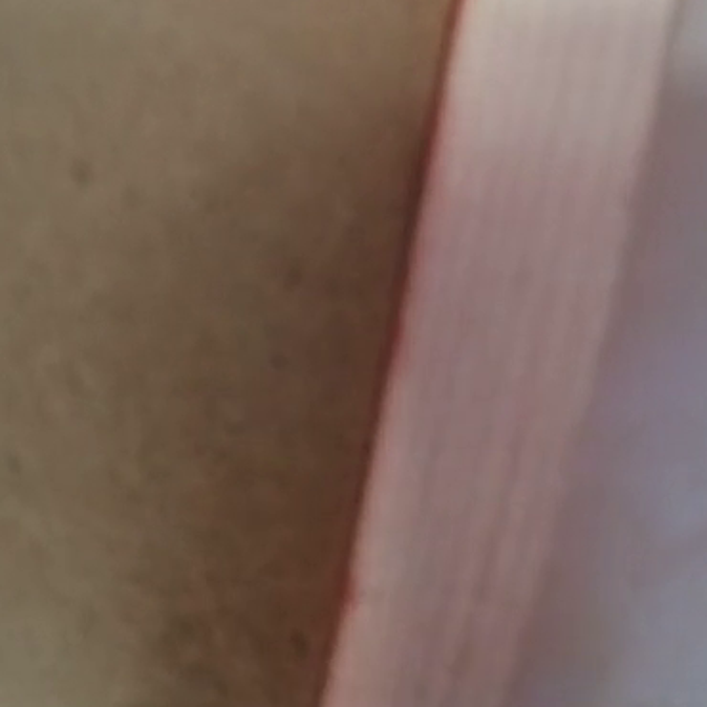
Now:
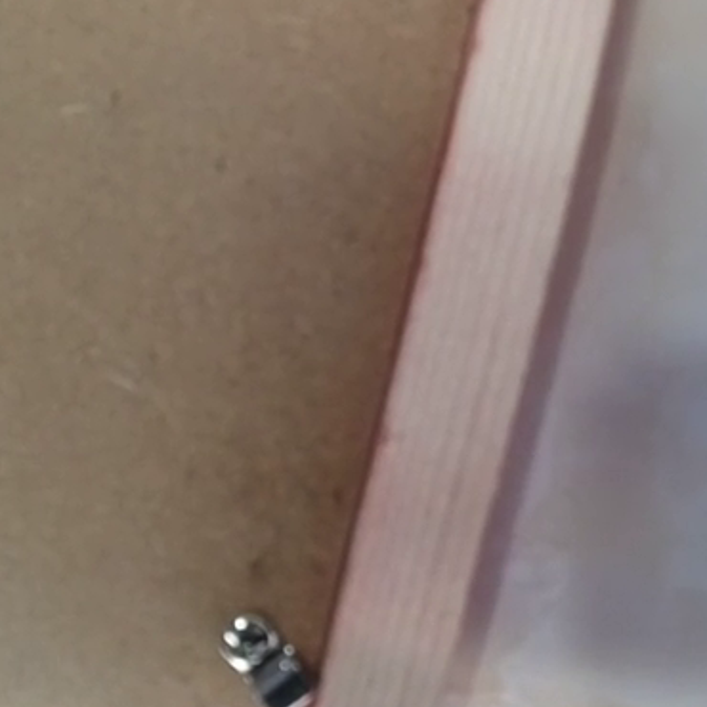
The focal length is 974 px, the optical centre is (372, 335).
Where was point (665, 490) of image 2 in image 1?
[620, 585]
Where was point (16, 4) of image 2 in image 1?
out of view
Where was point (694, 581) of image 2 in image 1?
[655, 695]
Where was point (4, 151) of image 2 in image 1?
out of view
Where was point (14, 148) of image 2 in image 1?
out of view
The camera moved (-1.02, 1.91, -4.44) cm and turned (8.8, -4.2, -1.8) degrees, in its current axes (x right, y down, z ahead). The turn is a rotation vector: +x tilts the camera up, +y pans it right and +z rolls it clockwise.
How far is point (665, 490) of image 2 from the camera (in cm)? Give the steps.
Match in image 1: (620, 585)
Lens distortion: too large to triangulate
Depth: about 13.5 cm
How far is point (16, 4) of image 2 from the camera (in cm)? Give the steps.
Match in image 1: out of view, so can't triangulate
Depth: about 13.2 cm
